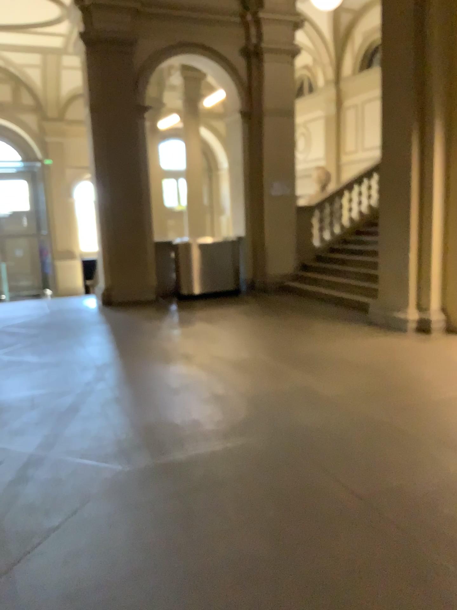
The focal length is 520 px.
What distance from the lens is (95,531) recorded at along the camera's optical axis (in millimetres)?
2426

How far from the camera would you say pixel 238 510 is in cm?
256

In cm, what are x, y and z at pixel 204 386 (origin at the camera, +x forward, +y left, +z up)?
(438, 21, -70)

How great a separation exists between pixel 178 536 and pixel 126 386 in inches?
85.9

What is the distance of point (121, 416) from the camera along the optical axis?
377cm

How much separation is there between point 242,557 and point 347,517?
569 mm

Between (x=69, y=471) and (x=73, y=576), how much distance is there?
92cm

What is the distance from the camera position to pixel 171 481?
2.85 m

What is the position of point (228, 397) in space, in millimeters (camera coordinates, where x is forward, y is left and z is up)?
(4102, 7, -746)

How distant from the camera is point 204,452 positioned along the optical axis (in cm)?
319

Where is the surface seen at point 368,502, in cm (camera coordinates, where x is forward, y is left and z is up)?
(258, -69, -99)

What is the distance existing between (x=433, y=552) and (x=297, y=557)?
58 cm

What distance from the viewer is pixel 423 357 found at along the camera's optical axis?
16.1 feet

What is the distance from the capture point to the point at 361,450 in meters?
3.13

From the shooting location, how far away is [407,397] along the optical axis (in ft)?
12.9

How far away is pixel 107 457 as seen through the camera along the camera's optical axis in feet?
10.4
